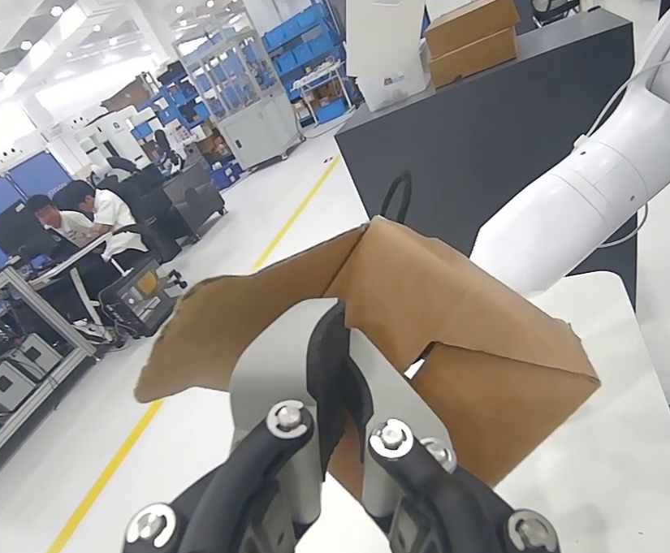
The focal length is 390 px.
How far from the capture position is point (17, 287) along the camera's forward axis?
2.619m

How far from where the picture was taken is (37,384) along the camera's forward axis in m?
2.549

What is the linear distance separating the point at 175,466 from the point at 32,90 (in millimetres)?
7191

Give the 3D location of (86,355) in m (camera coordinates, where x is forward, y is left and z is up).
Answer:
(2.839, 1.874, -0.581)

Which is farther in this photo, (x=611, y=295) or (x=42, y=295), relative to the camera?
(x=42, y=295)

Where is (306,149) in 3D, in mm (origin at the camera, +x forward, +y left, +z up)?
(5958, 412, 1837)

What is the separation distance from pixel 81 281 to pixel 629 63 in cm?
324.6

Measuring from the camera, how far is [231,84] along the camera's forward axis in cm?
565.9

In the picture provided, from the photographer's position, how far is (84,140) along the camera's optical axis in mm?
4063

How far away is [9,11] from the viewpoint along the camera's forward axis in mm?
5608

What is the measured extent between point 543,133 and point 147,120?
523.1 cm

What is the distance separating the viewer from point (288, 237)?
330.6 cm

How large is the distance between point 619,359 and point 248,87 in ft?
19.898

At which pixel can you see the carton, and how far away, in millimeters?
(450, 326), 129 millimeters

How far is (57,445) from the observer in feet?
7.142

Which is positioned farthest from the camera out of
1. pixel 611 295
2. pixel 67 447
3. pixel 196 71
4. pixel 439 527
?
pixel 196 71

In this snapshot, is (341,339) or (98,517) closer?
(341,339)

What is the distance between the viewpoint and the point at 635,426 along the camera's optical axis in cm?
38.1
